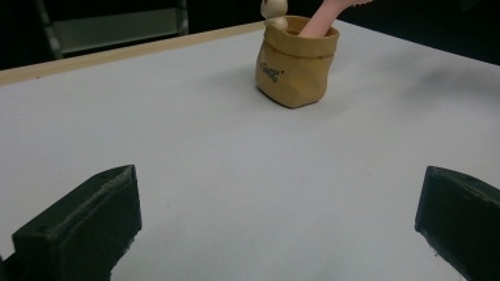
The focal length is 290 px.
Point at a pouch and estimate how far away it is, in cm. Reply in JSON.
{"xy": [295, 62], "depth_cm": 28.0}
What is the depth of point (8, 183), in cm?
19.8
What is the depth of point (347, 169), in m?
0.247
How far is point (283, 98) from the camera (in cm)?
30.8
